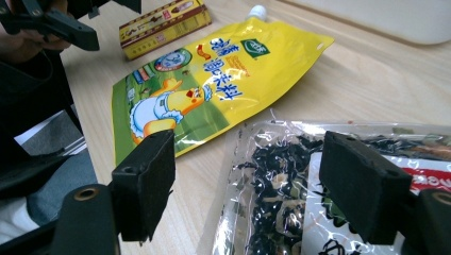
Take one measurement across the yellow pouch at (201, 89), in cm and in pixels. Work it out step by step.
Actual span ≈ 20.0 cm
Endpoints: (112, 135), (313, 32)
Span in the image = sqrt((313 - 112)^2 + (135 - 32)^2) = 226 px
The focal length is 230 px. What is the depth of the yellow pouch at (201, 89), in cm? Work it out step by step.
Distance = focal length * actual span / span in the image = 230 * 20.0 / 226 = 20.4 cm
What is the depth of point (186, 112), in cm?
19.5
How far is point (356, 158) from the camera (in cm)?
7.7
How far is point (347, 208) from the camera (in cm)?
8.3
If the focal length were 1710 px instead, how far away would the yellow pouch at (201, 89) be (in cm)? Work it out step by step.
Distance = focal length * actual span / span in the image = 1710 * 20.0 / 226 = 151.3 cm
